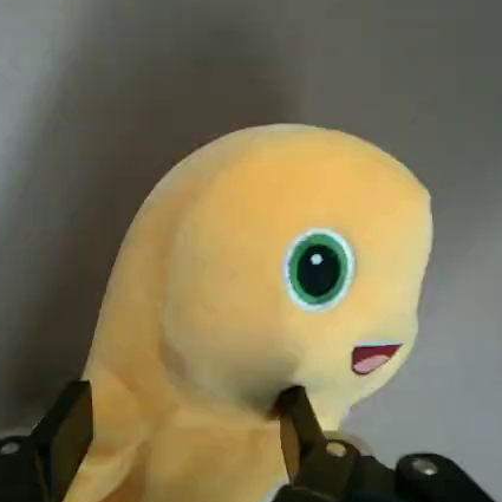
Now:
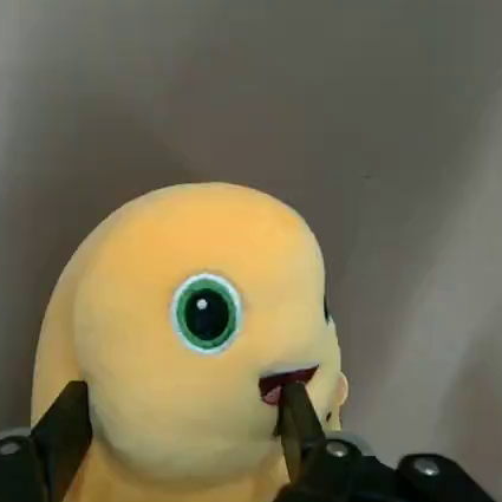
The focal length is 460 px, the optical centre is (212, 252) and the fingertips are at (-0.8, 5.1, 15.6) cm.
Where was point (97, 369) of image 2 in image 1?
[193, 300]
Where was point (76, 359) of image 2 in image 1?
[165, 283]
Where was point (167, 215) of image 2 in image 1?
[293, 159]
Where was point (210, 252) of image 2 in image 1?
[336, 208]
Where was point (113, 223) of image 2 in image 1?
[231, 151]
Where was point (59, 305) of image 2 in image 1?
[157, 221]
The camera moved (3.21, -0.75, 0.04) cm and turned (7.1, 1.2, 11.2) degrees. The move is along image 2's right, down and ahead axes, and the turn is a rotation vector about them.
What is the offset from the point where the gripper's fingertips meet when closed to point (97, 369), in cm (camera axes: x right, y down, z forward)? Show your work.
Same point in image 1: (193, 300)
Lens distortion: small
Without the rotation = (193, 300) rotated by (-7.1, -1.2, -11.2) degrees = (198, 362)
Disparity in x = 198 - 97 = 101 px
Pixels from centre = 198 - 212 = -14 px
Depth = (focal length * move right - pixels from centre * move ahead) / disparity = (460 * 3.21 - (-14) * 0.04) / 101 = (1476.6 - (-0.56)) / 101 = 1477.16 / 101 = 14.6 cm
Right of the camera = (x - centre x) * depth / focal length = (97 - 212) * 14.6 / 460 = -3.6 cm
Down from the camera = (y - centre y) * depth / focal length = (369 - 252) * 14.6 / 460 = 3.7 cm
From the fingertips = (right, down, depth) - fingertips = (-3.6, 3.7, 14.6) - (-0.8, 5.1, 15.6) = (-2.8, -1.4, -1.0) cm
If I closed now, would that point be between the fingertips? maybe
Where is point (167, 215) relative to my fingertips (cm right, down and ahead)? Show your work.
Same point in image 1: (293, 159)
Lens distortion: small
Without the rotation = (293, 159) rotated by (-7.1, -1.2, -11.2) degrees = (268, 204)
Disparity in x = 268 - 167 = 101 px
Pixels from centre = 268 - 212 = 56 px
Depth = (focal length * move right - pixels from centre * move ahead) / disparity = (460 * 3.21 - 56 * 0.04) / 101 = (1476.6 - 2.24) / 101 = 1474.36 / 101 = 14.6 cm
Right of the camera = (x - centre x) * depth / focal length = (167 - 212) * 14.6 / 460 = -1.4 cm
Down from the camera = (y - centre y) * depth / focal length = (215 - 252) * 14.6 / 460 = -1.2 cm
From the fingertips = (right, down, depth) - fingertips = (-1.4, -1.2, 14.6) - (-0.8, 5.1, 15.6) = (-0.6, -6.3, -1.0) cm
If I closed now, would that point be between the fingertips? no
